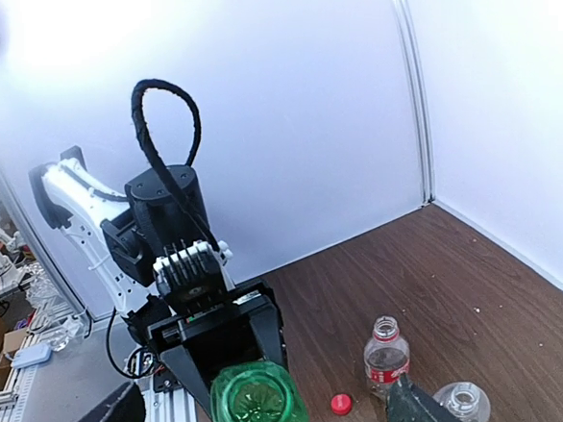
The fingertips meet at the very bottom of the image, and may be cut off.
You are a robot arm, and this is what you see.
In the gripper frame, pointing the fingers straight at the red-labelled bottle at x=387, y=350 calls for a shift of 15cm to the right and 19cm down.
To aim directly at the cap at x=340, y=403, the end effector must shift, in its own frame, down.
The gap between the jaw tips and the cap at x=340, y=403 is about 41cm.
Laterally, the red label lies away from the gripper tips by 16cm to the right.
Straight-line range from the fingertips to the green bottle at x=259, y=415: 7cm.
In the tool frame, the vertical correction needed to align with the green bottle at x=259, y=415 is 6cm down.
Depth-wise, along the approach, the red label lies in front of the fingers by 20cm.
